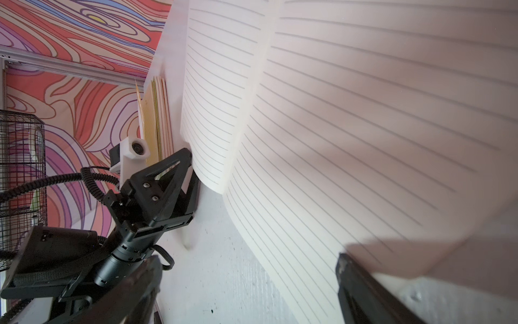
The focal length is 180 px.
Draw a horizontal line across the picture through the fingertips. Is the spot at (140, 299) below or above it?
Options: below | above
below

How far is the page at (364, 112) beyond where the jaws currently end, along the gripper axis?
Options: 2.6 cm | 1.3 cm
2.6 cm

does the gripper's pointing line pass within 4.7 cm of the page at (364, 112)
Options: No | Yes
No

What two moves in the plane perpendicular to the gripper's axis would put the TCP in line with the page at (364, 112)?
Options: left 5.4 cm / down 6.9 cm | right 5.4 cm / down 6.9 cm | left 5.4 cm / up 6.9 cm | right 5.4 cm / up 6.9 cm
right 5.4 cm / up 6.9 cm

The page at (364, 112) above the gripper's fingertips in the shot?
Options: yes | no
yes

